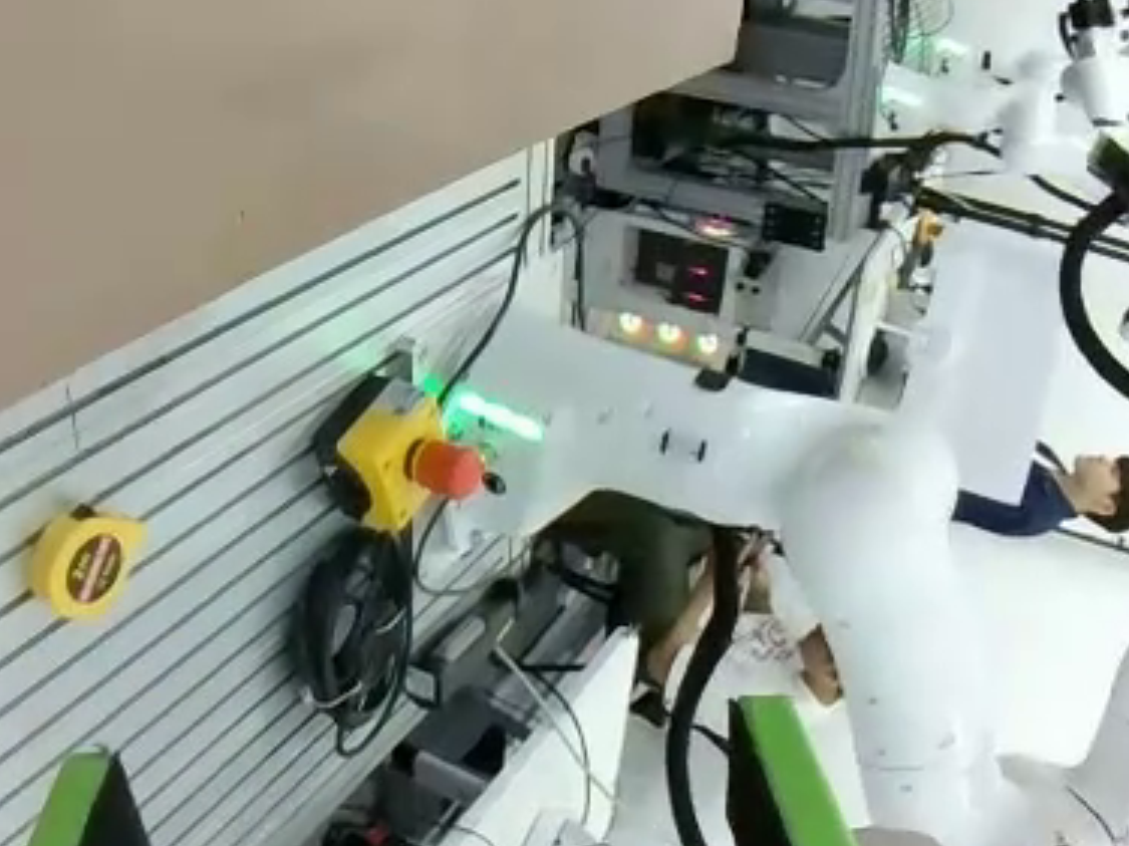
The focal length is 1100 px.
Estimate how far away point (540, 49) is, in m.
0.57
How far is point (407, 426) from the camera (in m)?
0.74
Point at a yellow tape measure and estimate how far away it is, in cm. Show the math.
Pixel: (88, 561)
Endpoints: (57, 614), (102, 509)
Apparent size = √((102 − 57)² + (614 − 509)²) = 114 px
Real size ≈ 6.1 cm
Distance = focal length × real size / apparent size = 1100 × 6.1 / 114 = 58.9 cm
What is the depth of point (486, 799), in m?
0.99
